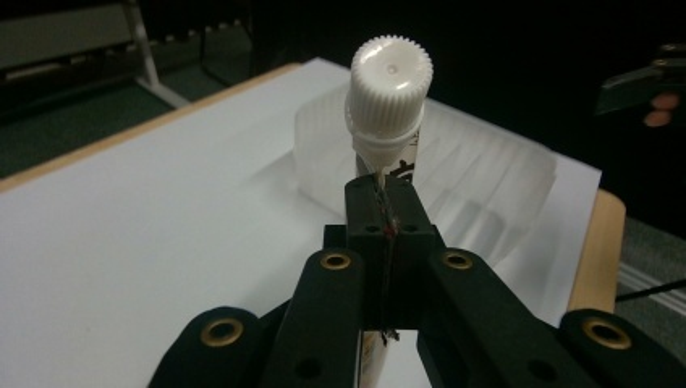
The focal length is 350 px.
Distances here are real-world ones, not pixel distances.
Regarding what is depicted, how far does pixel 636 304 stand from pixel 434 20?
3.521 feet

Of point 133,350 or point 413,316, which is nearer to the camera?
point 413,316

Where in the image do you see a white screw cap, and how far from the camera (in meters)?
(389, 88), 0.078 meters

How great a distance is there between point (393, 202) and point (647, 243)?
1.616 meters

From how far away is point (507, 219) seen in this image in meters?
0.383

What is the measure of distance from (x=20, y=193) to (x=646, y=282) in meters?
1.567

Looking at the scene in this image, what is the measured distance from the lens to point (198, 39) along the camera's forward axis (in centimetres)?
230.6

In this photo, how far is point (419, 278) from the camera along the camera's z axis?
0.079 meters

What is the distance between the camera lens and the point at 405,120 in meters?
0.083

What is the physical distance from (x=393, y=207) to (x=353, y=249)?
16 millimetres

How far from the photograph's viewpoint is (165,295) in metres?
0.287

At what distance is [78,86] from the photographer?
1.707 m

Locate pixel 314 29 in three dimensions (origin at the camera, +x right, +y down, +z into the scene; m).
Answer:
(-0.112, -0.646, 1.375)

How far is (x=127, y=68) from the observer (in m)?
1.873

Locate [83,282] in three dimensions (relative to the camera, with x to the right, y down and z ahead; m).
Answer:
(-0.214, 0.072, 0.287)

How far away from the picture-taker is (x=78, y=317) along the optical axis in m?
0.266

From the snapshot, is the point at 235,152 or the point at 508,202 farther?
the point at 235,152

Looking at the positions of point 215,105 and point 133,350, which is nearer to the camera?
point 133,350

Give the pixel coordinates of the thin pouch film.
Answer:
(387, 219)
